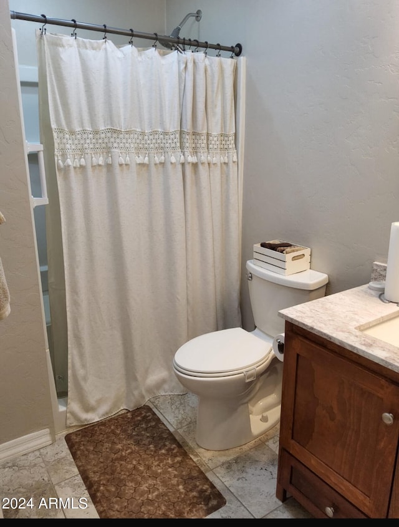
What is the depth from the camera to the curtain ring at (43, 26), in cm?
170.4
